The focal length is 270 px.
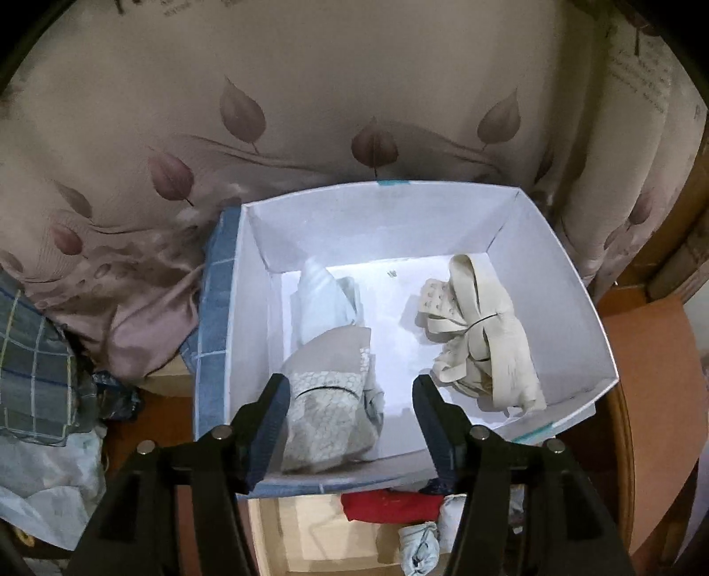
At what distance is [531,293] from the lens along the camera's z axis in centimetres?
25.4

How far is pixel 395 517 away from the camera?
0.259 meters

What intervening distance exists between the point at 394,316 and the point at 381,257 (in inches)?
2.87

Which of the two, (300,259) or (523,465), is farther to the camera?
(300,259)

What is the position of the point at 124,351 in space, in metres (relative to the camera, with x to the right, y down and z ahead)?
(-0.528, 0.108, 0.469)

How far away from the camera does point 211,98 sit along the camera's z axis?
7.58 inches

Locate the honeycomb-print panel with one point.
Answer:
(330, 399)

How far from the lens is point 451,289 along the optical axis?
261mm

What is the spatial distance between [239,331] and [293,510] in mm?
304

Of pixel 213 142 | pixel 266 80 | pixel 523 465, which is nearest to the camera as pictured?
pixel 523 465

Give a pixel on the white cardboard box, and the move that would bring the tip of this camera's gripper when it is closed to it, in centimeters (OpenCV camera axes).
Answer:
(572, 284), offset (20.1, -5.4, 5.7)

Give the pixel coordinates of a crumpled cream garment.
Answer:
(479, 341)

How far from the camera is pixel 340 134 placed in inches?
10.34

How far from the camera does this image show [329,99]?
0.216m

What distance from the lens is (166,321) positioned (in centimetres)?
50.2

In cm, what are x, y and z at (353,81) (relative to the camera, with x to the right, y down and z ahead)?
(0.3, -21.3, 19.5)

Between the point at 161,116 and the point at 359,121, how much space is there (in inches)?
8.82

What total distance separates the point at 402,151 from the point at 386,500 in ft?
1.392

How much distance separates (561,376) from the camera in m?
0.210

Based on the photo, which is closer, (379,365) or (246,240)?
(246,240)
